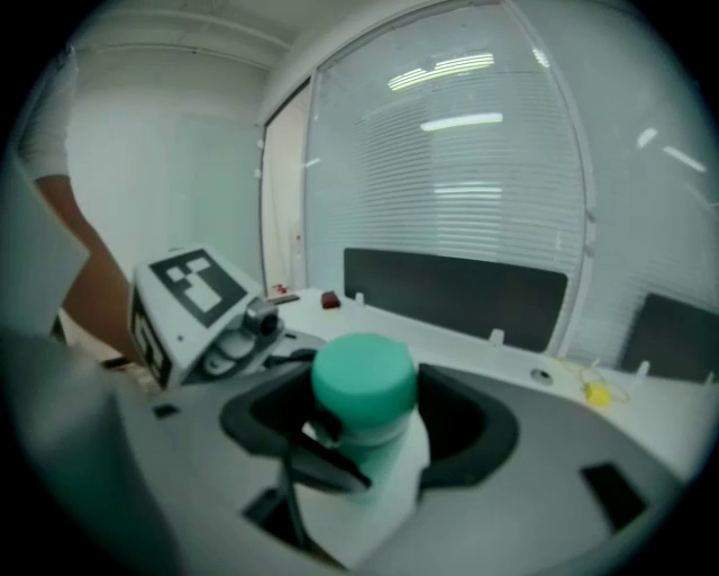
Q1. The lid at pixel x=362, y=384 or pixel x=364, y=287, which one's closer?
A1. The lid at pixel x=362, y=384

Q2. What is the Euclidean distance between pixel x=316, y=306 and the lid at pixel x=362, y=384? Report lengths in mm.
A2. 694 millimetres

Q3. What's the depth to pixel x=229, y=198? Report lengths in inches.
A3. 50.6 inches

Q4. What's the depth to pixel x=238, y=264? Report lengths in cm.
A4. 147.8 centimetres

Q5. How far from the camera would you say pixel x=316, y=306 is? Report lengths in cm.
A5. 72.9 centimetres

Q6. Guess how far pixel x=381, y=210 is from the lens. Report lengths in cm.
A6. 63.5 centimetres

